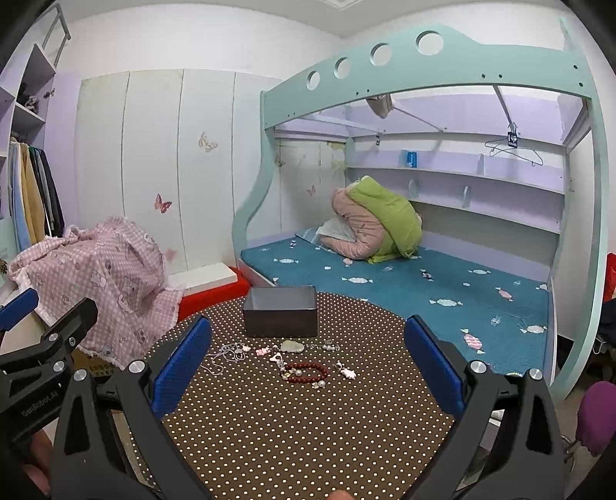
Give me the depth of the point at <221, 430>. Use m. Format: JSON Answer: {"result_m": 0.240}
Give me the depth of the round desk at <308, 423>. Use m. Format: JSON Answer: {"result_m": 0.261}
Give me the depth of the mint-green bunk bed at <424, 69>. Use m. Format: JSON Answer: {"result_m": 0.601}
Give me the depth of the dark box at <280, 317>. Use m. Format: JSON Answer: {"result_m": 0.435}
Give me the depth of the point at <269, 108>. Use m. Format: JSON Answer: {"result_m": 1.483}
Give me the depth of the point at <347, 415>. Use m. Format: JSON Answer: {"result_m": 0.272}
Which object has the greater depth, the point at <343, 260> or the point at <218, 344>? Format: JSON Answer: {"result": "point at <343, 260>"}
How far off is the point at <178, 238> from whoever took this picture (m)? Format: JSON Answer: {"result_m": 1.475}
